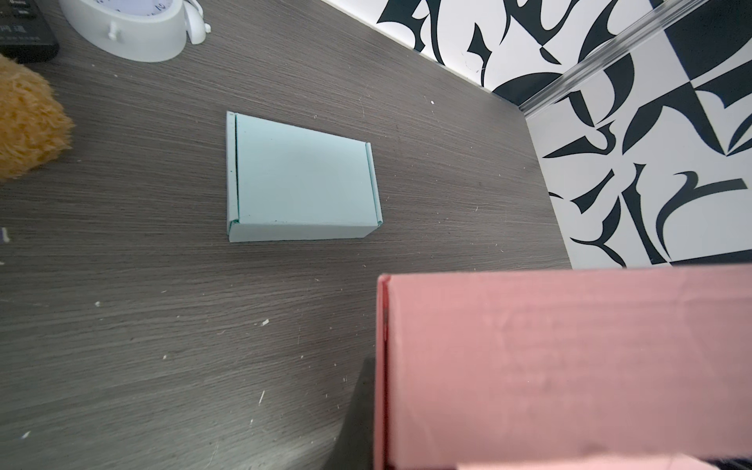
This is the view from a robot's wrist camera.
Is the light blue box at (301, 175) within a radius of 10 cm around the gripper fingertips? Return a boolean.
False
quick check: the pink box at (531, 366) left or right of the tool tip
Right
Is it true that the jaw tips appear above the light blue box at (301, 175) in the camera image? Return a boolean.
False
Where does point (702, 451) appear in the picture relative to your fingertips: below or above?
Below
